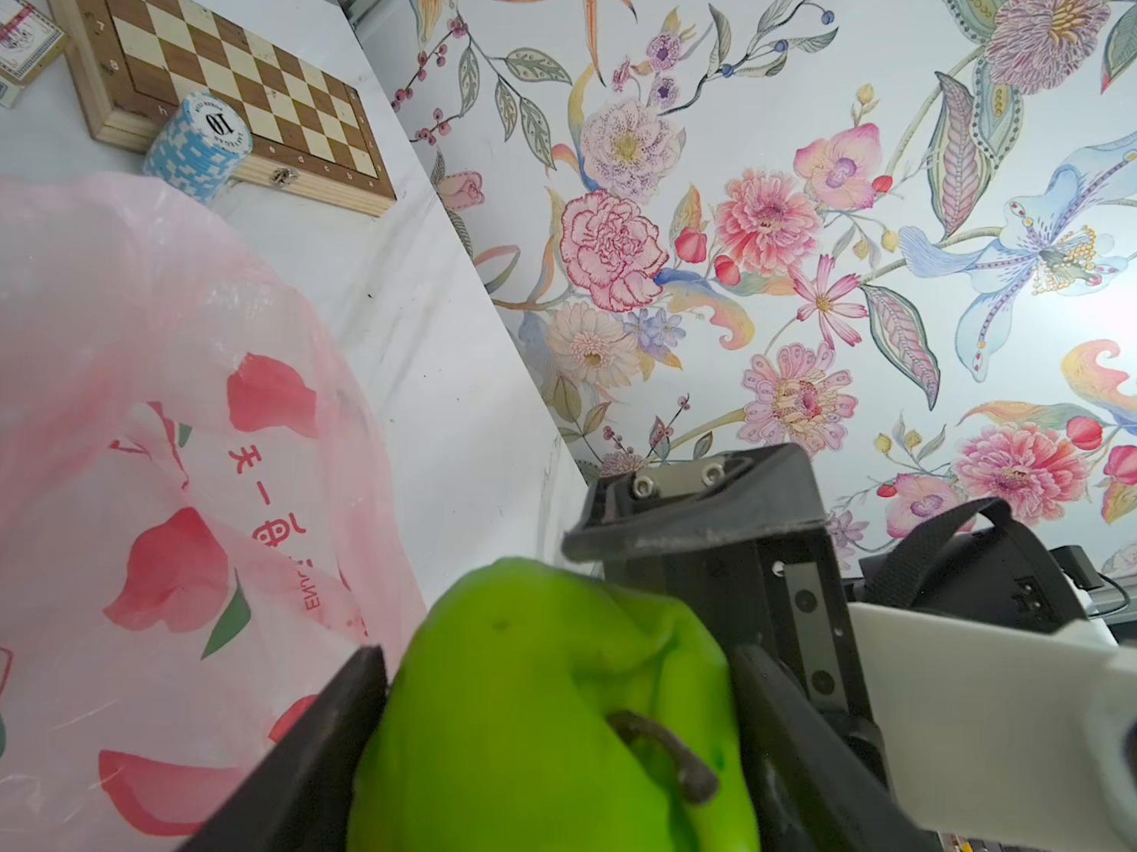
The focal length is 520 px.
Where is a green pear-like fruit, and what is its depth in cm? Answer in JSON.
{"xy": [552, 664], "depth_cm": 7.7}
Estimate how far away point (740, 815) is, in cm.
7.4
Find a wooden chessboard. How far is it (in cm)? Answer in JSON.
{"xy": [158, 49], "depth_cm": 34.6}
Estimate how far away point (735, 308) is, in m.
0.659
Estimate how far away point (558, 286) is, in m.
0.722
